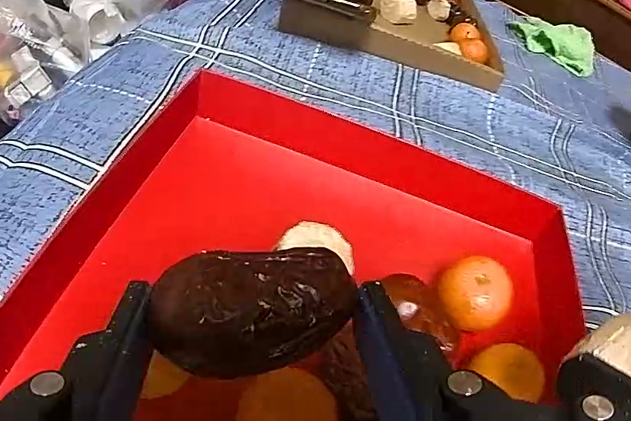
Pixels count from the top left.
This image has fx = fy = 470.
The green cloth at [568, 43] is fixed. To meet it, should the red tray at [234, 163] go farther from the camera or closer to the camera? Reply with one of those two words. farther
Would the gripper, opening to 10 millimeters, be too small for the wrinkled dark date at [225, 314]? yes
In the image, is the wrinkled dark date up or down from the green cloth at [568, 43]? down
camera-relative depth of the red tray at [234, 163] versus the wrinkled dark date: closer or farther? farther
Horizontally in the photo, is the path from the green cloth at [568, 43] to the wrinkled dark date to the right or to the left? left
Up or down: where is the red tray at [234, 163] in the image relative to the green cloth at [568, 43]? down
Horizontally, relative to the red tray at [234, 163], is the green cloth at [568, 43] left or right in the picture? right
